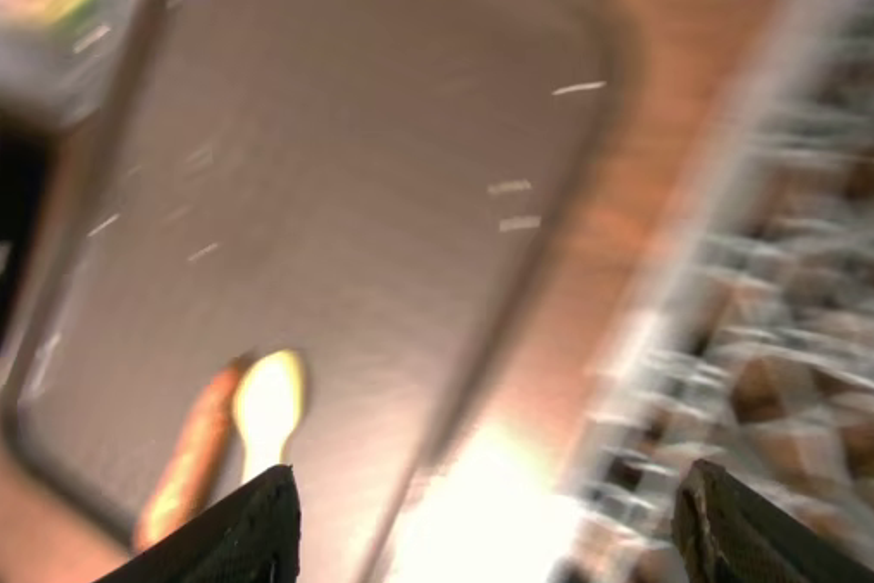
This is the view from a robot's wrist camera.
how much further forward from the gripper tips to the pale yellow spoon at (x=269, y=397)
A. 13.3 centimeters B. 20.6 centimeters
B
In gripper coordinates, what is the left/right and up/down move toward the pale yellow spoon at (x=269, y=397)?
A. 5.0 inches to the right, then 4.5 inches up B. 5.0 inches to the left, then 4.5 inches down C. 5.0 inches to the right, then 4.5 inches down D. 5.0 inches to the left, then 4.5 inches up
B
